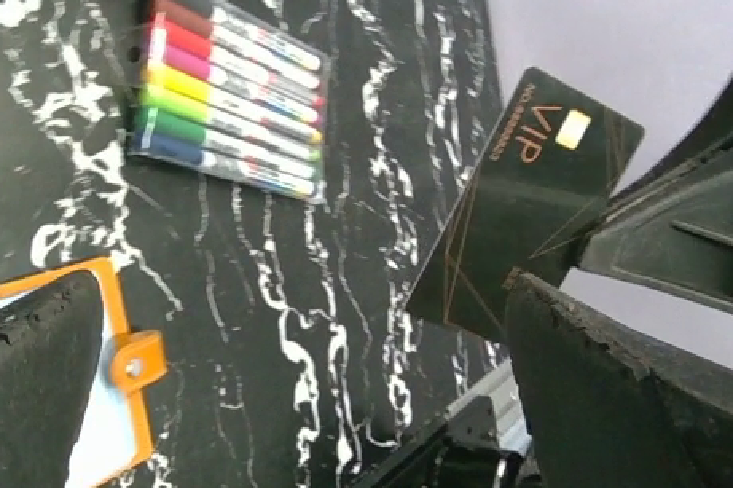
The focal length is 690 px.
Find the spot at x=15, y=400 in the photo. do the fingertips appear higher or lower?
higher
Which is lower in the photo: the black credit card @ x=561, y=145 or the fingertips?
the fingertips
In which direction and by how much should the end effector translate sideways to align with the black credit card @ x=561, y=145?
8.0 centimetres right
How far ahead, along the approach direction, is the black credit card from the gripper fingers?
7.0 centimetres
